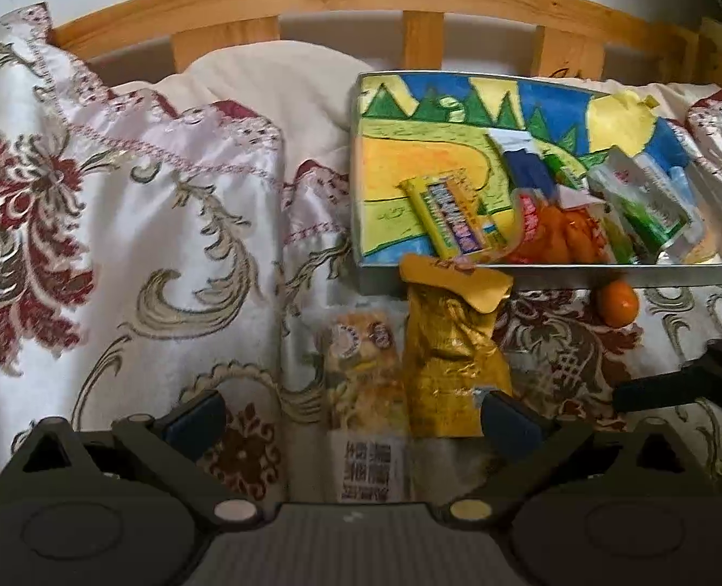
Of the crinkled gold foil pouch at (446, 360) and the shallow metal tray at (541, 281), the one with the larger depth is the shallow metal tray.
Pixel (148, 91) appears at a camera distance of 29 cm.
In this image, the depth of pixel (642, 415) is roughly 19 cm.
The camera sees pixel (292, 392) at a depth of 21 cm.
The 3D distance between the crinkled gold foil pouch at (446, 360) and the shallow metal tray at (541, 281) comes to 10 cm.
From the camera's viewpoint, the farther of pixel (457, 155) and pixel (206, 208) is pixel (457, 155).
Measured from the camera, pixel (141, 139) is 26 cm away.
